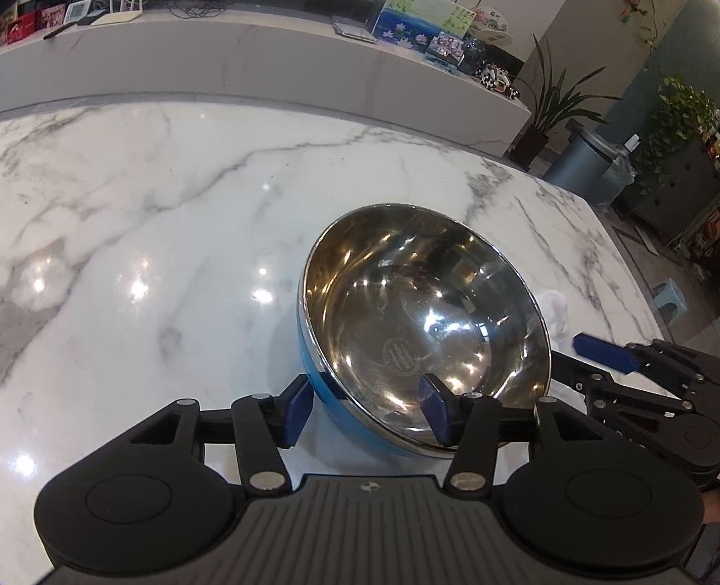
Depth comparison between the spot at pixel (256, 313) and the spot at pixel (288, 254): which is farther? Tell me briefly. The spot at pixel (288, 254) is the farther one.
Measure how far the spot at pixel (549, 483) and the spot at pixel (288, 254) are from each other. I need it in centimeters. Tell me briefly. It comes to 19.2 cm.
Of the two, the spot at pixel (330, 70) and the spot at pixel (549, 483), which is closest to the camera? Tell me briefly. The closer one is the spot at pixel (549, 483).
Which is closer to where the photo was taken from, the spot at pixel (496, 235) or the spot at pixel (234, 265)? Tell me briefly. That would be the spot at pixel (234, 265).
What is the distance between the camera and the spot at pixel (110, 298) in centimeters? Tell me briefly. Its depth is about 15.5 cm.
